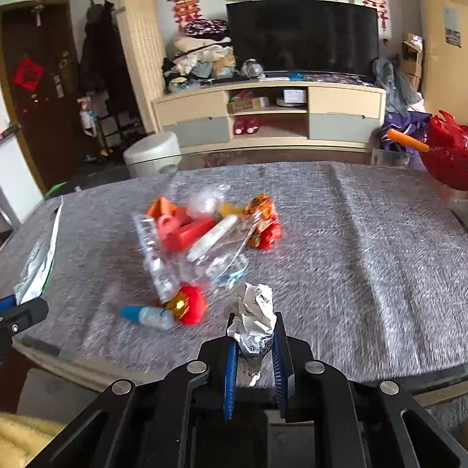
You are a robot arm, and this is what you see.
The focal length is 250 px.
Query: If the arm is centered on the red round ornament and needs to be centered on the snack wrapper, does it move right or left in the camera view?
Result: right
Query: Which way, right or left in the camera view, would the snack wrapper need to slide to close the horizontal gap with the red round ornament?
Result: left
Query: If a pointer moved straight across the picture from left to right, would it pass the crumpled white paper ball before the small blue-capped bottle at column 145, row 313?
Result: no
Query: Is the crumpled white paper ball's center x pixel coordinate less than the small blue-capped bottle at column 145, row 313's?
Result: no
